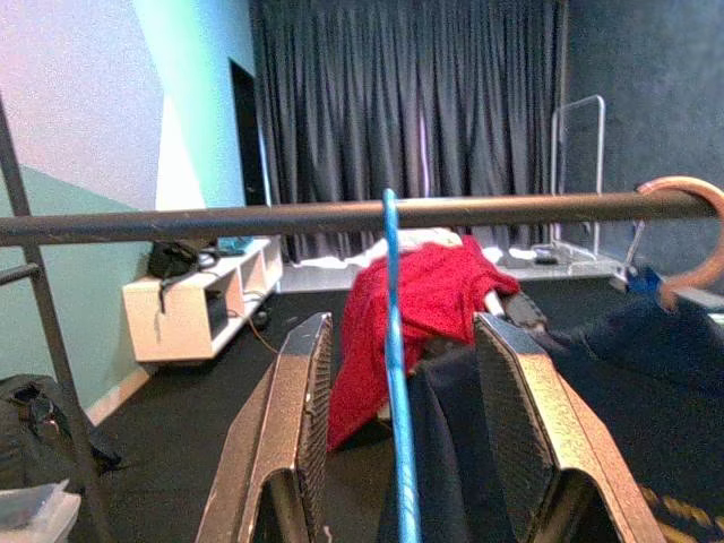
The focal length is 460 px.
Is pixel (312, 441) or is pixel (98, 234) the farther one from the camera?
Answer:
pixel (98, 234)
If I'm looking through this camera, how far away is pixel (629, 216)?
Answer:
10.4 in
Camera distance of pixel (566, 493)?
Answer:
2.6 in
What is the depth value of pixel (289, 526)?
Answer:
2.6 in
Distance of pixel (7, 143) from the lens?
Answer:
24.8 in
